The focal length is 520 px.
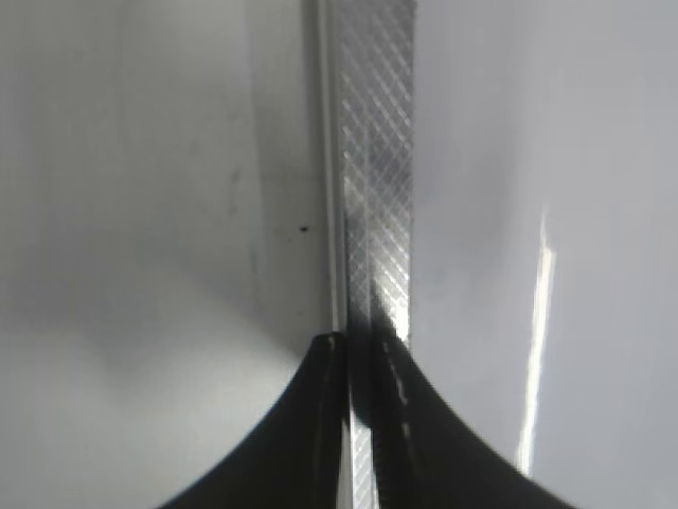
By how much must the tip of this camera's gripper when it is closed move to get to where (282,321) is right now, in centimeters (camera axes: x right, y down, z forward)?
(-1.6, -1.6, 0.1)

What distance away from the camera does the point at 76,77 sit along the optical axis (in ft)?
0.32

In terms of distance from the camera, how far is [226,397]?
0.12 meters

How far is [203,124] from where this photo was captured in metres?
0.10

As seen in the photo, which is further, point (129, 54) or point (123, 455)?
point (123, 455)

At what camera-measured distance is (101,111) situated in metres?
0.10

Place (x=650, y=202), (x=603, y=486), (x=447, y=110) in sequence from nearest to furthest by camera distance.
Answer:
(x=447, y=110) → (x=650, y=202) → (x=603, y=486)

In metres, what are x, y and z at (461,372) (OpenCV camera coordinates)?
(0.031, 0.035, 0.134)

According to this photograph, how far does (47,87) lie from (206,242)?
41 mm

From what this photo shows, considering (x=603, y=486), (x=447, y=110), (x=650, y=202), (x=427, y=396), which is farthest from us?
(x=603, y=486)

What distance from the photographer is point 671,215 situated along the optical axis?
0.14 m

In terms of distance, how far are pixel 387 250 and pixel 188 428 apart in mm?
65

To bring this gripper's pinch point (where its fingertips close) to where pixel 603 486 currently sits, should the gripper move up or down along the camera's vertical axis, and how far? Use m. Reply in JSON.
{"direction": "down", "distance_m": 0.039}

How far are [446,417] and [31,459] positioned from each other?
9.4 centimetres

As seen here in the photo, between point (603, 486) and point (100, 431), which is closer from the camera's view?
point (100, 431)

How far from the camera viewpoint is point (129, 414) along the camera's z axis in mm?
120

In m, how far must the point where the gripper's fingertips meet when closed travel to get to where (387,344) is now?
0.02

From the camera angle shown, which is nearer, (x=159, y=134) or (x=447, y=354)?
(x=159, y=134)

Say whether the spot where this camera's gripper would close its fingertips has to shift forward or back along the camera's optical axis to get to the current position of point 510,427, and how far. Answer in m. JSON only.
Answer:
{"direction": "forward", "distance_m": 0.025}

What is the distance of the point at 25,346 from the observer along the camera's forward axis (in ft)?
0.36

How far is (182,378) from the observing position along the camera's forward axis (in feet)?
0.40

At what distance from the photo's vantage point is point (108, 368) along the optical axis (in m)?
0.12

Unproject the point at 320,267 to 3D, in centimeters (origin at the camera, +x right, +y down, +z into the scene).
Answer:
(-0.4, 0.7, 11.8)

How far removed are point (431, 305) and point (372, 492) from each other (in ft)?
0.15

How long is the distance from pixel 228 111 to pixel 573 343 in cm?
10.6

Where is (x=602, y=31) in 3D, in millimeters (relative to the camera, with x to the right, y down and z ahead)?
(57, -45, 115)

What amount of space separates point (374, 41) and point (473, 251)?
0.06 meters
